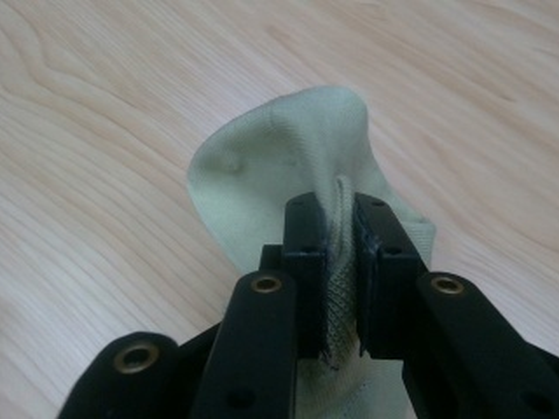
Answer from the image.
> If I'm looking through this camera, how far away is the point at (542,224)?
0.194 m
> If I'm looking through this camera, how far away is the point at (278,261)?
0.087 m
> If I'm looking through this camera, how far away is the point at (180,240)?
0.185 m
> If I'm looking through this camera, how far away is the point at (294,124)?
0.098 m
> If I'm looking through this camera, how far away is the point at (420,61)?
0.231 m
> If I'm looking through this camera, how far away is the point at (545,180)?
0.204 m
